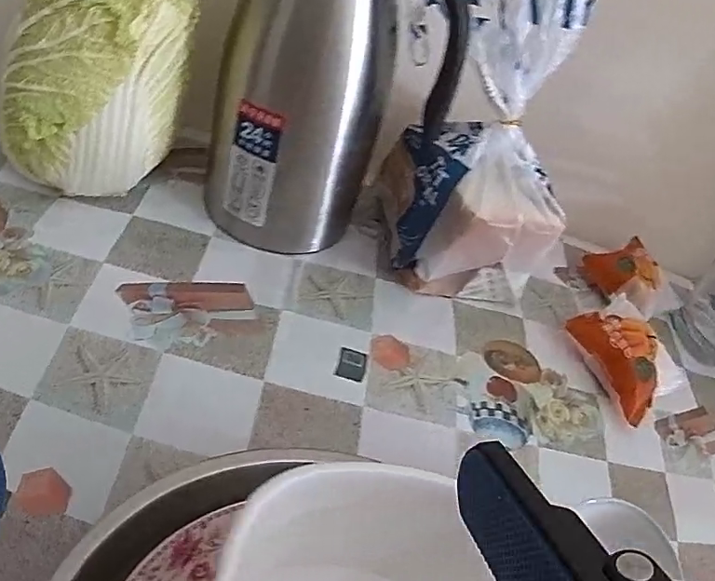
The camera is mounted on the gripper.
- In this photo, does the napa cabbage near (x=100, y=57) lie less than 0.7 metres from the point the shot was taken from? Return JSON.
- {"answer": true}
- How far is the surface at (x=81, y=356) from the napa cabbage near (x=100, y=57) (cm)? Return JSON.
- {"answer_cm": 19.4}
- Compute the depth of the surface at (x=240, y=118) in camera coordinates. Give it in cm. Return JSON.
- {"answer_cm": 37.7}
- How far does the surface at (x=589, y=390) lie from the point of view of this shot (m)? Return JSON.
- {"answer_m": 0.439}
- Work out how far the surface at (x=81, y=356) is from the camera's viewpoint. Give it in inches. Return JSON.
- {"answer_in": 12.8}
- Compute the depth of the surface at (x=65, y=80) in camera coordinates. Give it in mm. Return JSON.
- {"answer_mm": 321}
